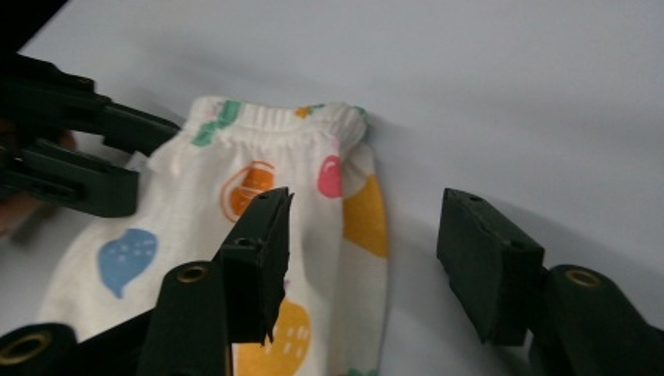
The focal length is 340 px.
Judging by eye, point (x=630, y=173) is 4.1 inches from the camera.
Between point (x=293, y=38) and point (x=630, y=173), the distance is 7.0 inches.
From the viewpoint of this photo, point (x=423, y=113) is 5.7 inches away.
In the comparison between point (x=293, y=38) and point (x=299, y=268), the closer to the camera is point (x=299, y=268).
